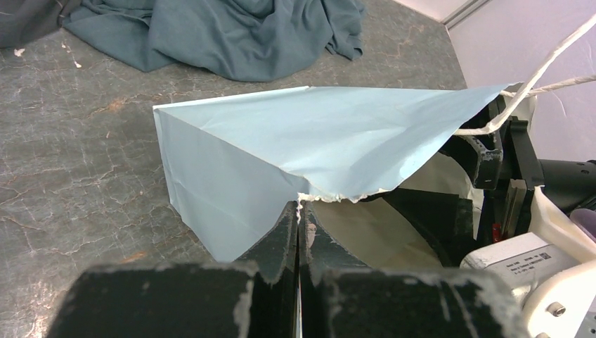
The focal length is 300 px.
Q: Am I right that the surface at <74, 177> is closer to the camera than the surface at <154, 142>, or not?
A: Yes
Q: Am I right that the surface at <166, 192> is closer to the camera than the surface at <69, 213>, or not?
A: No
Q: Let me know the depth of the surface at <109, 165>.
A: Approx. 319 mm
